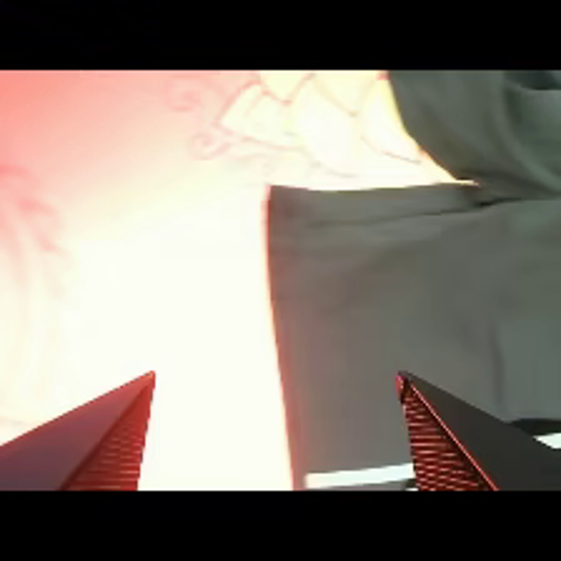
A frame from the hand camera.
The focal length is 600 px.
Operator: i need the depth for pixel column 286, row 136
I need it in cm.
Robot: About 51 cm
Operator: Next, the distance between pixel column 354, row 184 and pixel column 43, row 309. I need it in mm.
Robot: About 267 mm
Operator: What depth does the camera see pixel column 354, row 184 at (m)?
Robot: About 0.50 m
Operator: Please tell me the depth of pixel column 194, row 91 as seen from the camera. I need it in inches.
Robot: About 20 in
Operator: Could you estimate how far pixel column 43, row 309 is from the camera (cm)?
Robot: About 46 cm
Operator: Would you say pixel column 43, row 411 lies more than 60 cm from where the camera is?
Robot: No
